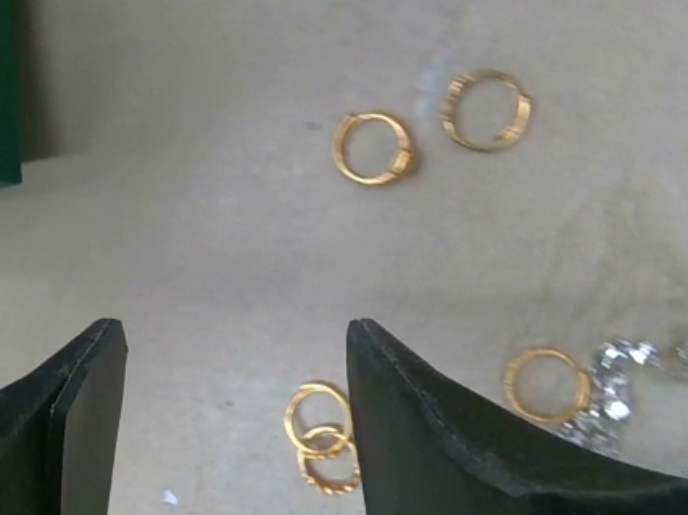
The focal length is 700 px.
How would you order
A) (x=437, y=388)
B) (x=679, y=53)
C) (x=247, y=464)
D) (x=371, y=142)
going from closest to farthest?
(x=437, y=388) < (x=679, y=53) < (x=371, y=142) < (x=247, y=464)

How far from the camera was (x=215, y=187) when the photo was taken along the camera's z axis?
0.739 ft

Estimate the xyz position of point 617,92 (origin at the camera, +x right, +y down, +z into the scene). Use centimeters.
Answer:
(6.9, -4.2, 19.1)

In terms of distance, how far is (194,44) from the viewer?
223mm

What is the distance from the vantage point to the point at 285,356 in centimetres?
22.4

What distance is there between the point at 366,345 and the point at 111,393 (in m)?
0.049

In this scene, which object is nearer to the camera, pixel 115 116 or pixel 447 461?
pixel 447 461

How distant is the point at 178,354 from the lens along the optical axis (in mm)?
236

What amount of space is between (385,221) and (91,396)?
4.72 inches

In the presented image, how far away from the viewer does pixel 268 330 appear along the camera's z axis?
0.225 meters

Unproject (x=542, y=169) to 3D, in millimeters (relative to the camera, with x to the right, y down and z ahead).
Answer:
(52, -24, 197)

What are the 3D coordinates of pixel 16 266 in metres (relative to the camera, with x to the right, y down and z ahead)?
(-0.125, 0.003, 0.252)

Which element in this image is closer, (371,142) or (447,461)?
(447,461)

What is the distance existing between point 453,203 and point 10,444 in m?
0.150

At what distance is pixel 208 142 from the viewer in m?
0.225

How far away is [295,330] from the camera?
222mm

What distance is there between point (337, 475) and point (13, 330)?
136mm

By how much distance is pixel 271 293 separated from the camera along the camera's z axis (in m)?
0.224

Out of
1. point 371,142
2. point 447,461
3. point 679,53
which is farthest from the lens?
point 371,142

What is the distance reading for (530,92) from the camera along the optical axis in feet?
0.644

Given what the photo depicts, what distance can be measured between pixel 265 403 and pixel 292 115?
0.093m

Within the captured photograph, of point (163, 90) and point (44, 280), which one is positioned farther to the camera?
point (44, 280)
